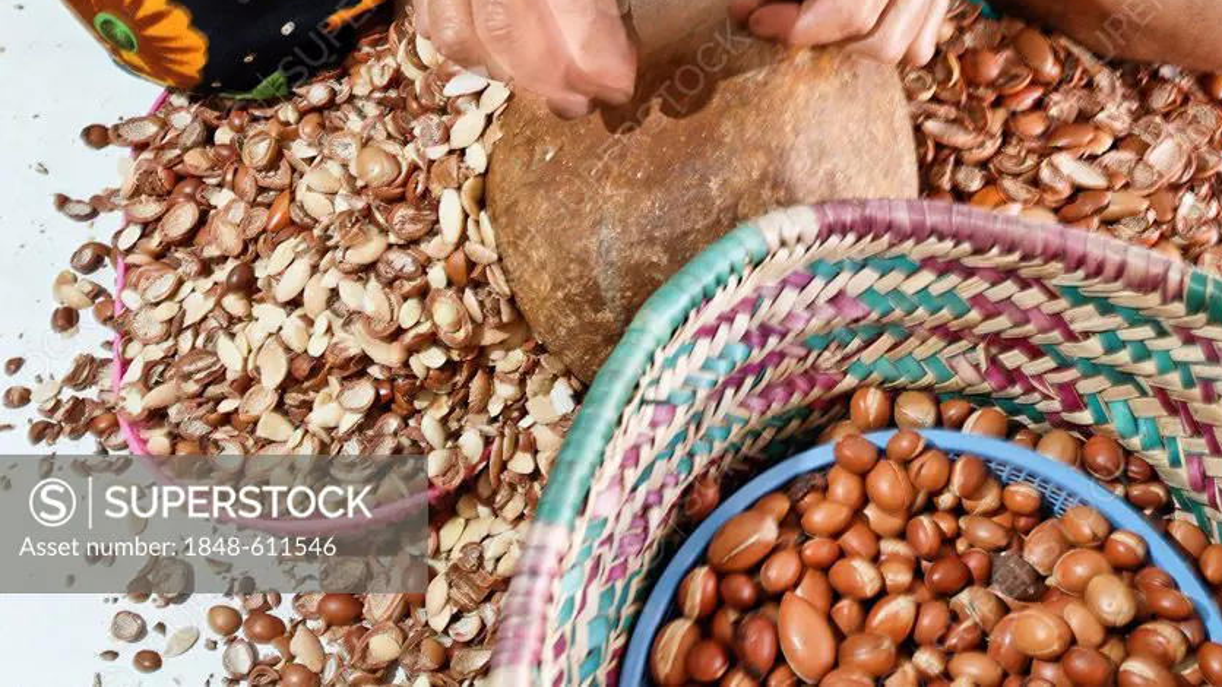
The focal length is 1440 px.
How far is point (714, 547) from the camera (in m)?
0.504
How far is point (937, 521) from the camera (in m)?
0.515
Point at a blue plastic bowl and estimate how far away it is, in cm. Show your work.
Pixel: (1002, 467)
Endpoints: (674, 557), (1168, 540)
Span in the image = √((1168 - 674)² + (557 - 540)²) = 494 px
True span ≈ 17.5 cm
Depth = focal length · true span / span in the image = 1440 · 17.5 / 494 = 51.0 cm
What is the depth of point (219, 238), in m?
0.630
